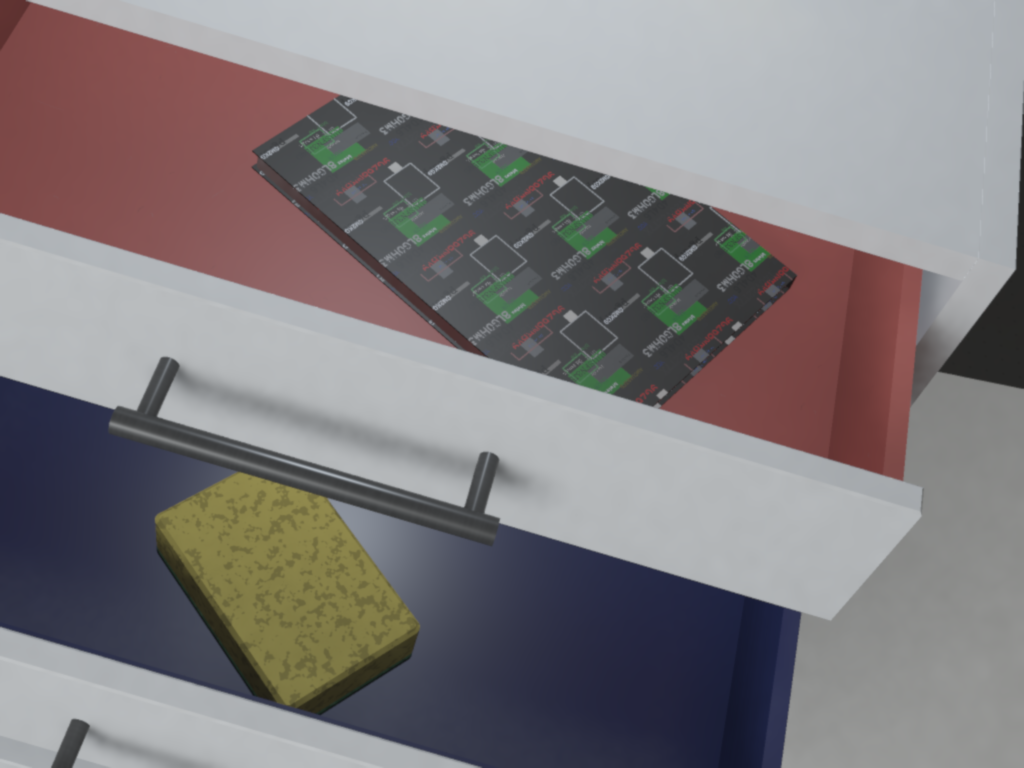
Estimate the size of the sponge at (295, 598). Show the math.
True size ≈ 11.3 cm
Edge pixels: (217, 483), (357, 691)
Size in pixels = √((357 − 217)² + (691 − 483)²) = 251 px
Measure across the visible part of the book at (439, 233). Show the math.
True size ≈ 22.6 cm
Edge pixels: (268, 182), (748, 326)
Size in pixels = √((748 − 268)² + (326 − 182)²) = 501 px
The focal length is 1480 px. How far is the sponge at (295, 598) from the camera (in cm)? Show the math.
Depth = focal length × true size ÷ size in pixels = 1480 × 11.3 ÷ 251 = 66.6 cm
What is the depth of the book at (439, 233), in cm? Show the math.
Depth = focal length × true size ÷ size in pixels = 1480 × 22.6 ÷ 501 = 66.8 cm
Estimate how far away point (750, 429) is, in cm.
64.5
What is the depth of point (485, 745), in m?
0.66
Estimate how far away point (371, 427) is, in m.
0.56
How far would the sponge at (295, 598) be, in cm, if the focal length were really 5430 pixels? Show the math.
Depth = focal length × true size ÷ size in pixels = 5430 × 11.3 ÷ 251 = 244.5 cm
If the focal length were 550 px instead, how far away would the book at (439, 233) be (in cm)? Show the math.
Depth = focal length × true size ÷ size in pixels = 550 × 22.6 ÷ 501 = 24.8 cm
